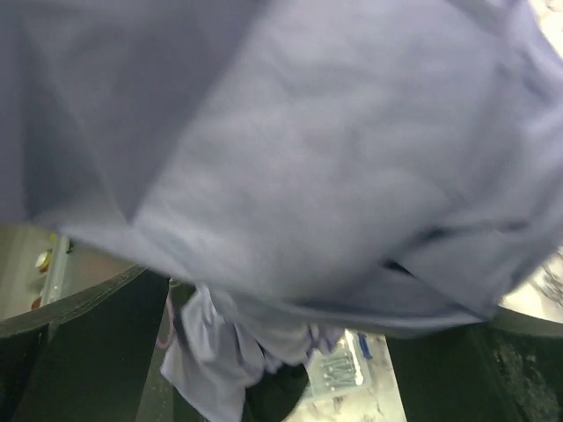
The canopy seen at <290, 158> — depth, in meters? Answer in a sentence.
In this image, the depth of the canopy seen at <290, 158> is roughly 0.071 m.

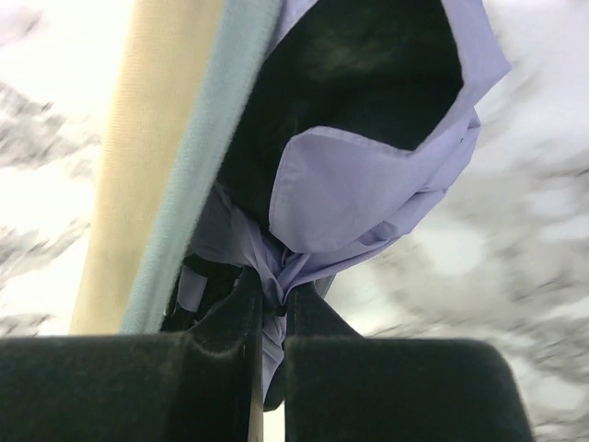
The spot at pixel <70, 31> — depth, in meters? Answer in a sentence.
In this image, the depth of the spot at pixel <70, 31> is roughly 0.162 m.

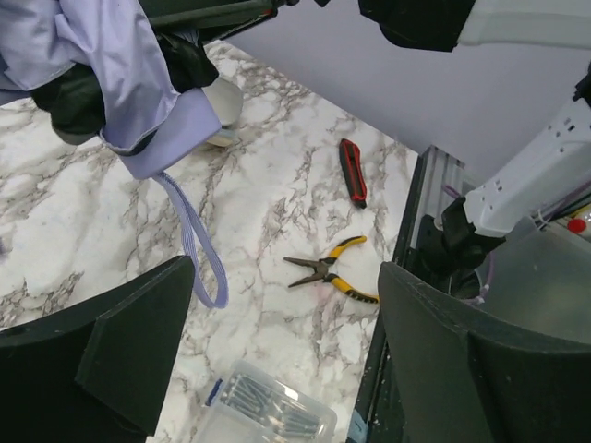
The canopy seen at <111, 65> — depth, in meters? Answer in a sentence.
In this image, the depth of the canopy seen at <111, 65> is roughly 0.121 m.

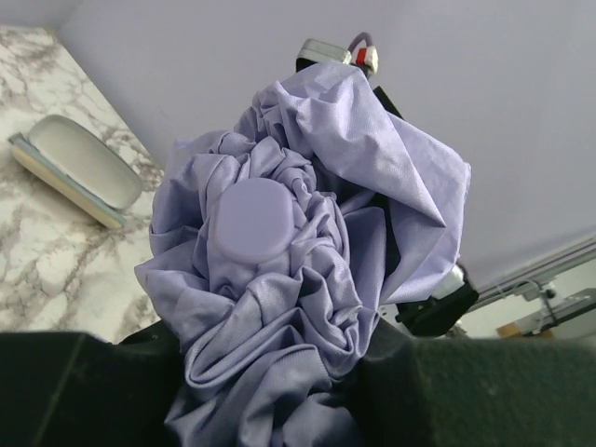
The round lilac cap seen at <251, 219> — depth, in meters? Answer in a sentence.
In this image, the depth of the round lilac cap seen at <251, 219> is roughly 0.083 m.

